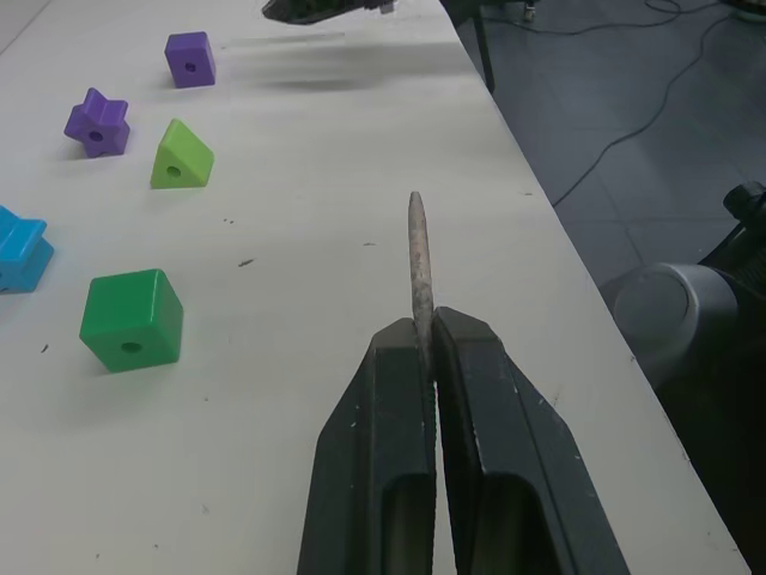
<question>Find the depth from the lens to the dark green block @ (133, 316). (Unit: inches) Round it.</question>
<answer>7 in</answer>
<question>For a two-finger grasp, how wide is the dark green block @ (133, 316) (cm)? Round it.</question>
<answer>4 cm</answer>
